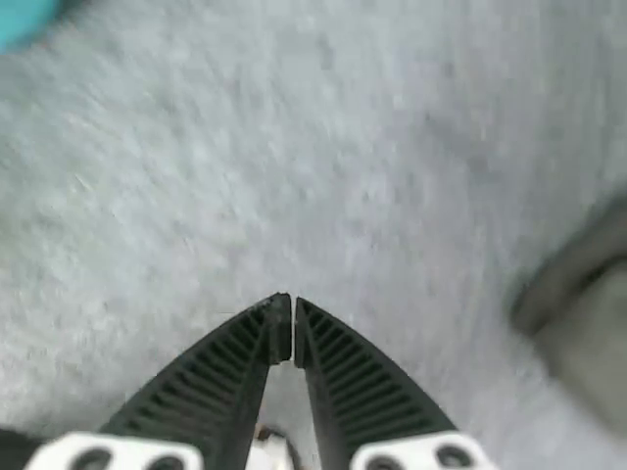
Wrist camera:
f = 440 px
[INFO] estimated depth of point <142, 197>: 209 mm
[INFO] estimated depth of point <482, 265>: 226 mm
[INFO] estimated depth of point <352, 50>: 189 mm
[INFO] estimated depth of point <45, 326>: 231 mm
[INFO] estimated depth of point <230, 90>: 193 mm
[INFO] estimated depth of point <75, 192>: 208 mm
